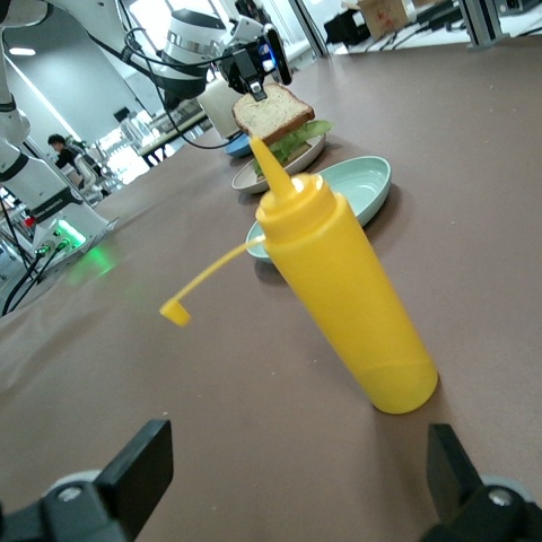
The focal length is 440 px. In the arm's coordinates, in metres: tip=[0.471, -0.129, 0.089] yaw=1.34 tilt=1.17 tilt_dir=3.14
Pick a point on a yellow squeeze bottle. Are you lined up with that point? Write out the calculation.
Yellow squeeze bottle: pixel (318, 245)
Spot straight below the gripper: (405, 541)
Error right in the picture ≈ 0.025 m, ignoring height (the point only appears left of the landing spot because of the viewpoint)
Error up in the picture ≈ 0.069 m
Picture right, in the arm's axes = (cos(yaw), sin(yaw)) = (cos(1.34), sin(1.34)) = (0.229, 0.973)
Picture up, in the arm's axes = (-sin(yaw), cos(yaw)) = (-0.973, 0.229)
Move = error right × picture right + error up × picture up = 0.025 × (0.229, 0.973) + 0.069 × (-0.973, 0.229) = (-0.061, 0.040) m
Goal = tip + move = (0.471, -0.129) + (-0.061, 0.040) = (0.410, -0.089) m
Length of the move = √((-0.061)² + 0.040²) = 0.073 m
Lined up (within 0.02 m)? 0.073 ≥ 0.02, so no
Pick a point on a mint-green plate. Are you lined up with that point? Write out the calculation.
Mint-green plate: pixel (360, 180)
Spot straight below the gripper: (405, 541)
Error right in the picture ≈ 0.016 m, ignoring height (the point only appears left of the landing spot because of the viewpoint)
Error up in the picture ≈ 0.427 m
Picture right, in the arm's axes = (cos(yaw), sin(yaw)) = (cos(1.34), sin(1.34)) = (0.229, 0.973)
Picture up, in the arm's axes = (-sin(yaw), cos(yaw)) = (-0.973, 0.229)
Move = error right × picture right + error up × picture up = 0.016 × (0.229, 0.973) + 0.427 × (-0.973, 0.229) = (-0.412, 0.113) m
Goal = tip + move = (0.471, -0.129) + (-0.412, 0.113) = (0.059, -0.016) m
Length of the move = √((-0.412)² + 0.113²) = 0.427 m
Lined up (within 0.02 m)? 0.427 ≥ 0.02, so no
